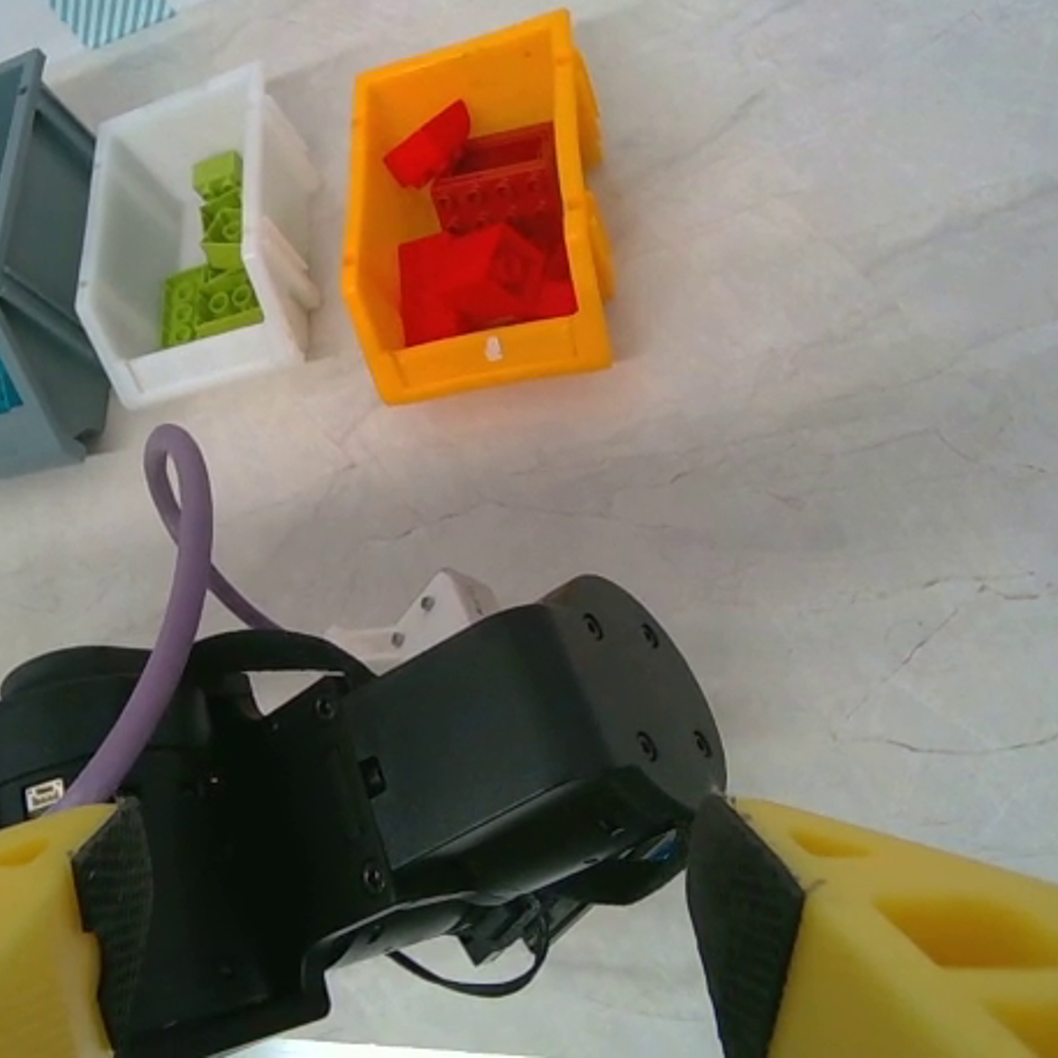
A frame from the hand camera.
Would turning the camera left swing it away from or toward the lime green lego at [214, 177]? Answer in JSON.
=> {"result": "toward"}
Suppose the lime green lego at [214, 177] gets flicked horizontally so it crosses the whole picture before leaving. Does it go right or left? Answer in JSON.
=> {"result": "right"}
